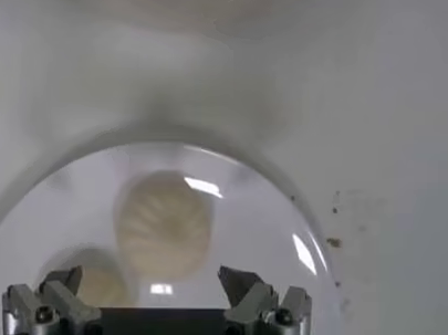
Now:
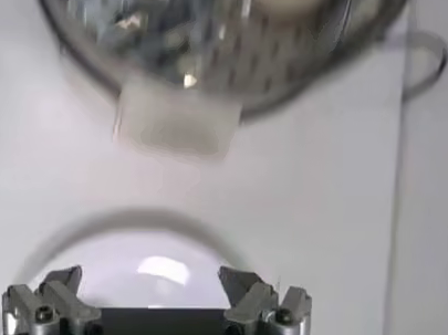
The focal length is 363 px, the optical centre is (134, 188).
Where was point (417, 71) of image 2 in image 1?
out of view
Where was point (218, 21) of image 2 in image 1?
out of view
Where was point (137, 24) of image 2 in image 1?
out of view
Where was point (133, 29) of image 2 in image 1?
out of view
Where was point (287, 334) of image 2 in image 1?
on the gripper
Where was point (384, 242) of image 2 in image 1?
out of view
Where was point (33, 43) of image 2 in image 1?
out of view
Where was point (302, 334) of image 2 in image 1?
on the gripper
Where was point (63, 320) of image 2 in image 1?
on the gripper
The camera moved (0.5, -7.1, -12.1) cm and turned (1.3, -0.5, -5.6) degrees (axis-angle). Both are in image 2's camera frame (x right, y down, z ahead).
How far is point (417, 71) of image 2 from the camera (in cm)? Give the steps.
Match in image 1: out of view, so can't triangulate
Depth by eye ≈ 47.5 cm
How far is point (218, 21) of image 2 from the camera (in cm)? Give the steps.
Match in image 1: out of view, so can't triangulate
Depth by eye ≈ 31.2 cm
